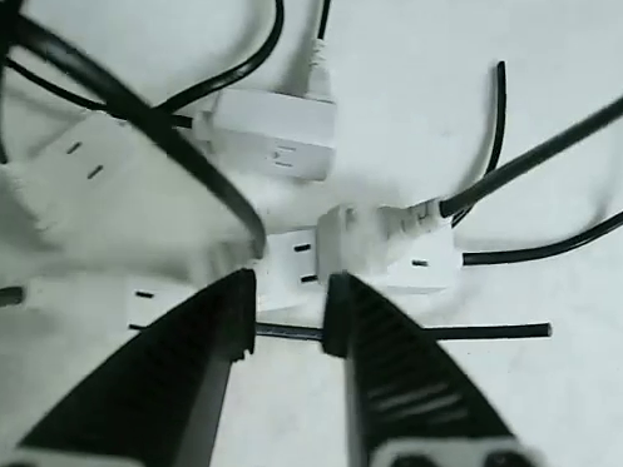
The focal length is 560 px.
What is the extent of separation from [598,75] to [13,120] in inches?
10.37

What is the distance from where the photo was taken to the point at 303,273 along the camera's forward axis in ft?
0.681

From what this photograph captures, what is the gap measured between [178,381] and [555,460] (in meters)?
0.194

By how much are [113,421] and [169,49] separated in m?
0.189

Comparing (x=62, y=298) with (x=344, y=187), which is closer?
(x=62, y=298)

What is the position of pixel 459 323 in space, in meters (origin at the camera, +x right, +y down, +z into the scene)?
(0.061, 0.037, 0.237)

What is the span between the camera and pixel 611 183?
26.3 cm

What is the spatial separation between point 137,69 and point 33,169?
69mm

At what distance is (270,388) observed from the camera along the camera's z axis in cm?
21.9

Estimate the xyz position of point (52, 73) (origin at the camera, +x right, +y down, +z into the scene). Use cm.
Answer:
(-10.6, -6.6, 22.8)

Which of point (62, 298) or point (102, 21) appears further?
point (102, 21)

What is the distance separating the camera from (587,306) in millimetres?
249

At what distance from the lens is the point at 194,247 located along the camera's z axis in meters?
0.225

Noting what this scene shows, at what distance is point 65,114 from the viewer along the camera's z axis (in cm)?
22.6

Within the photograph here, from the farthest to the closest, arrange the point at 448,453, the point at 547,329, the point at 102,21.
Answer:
the point at 102,21 → the point at 547,329 → the point at 448,453

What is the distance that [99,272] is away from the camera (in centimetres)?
19.8

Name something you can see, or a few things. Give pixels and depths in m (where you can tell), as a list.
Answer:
- thin black cord [488,332]
- outlet block [290,266]: 0.206 m
- white plug [390,249]: 0.196 m

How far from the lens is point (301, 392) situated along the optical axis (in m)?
0.221
